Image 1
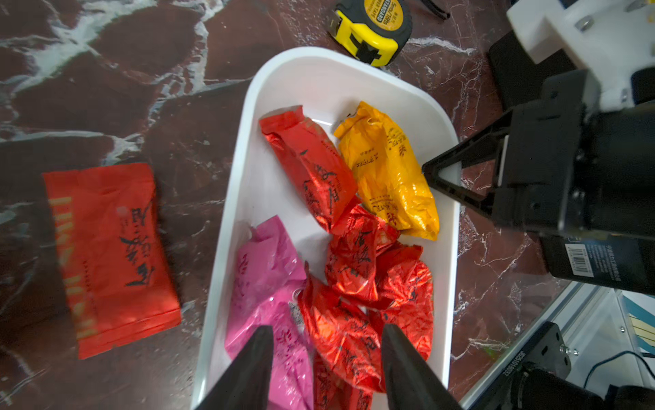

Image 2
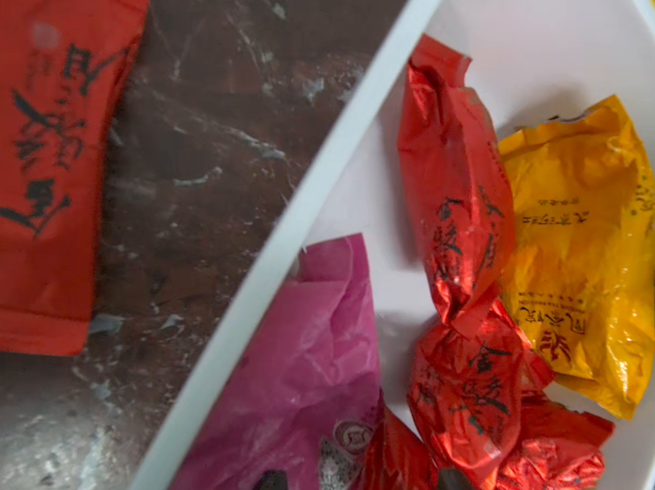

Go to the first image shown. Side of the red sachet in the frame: left.
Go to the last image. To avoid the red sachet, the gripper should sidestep left.
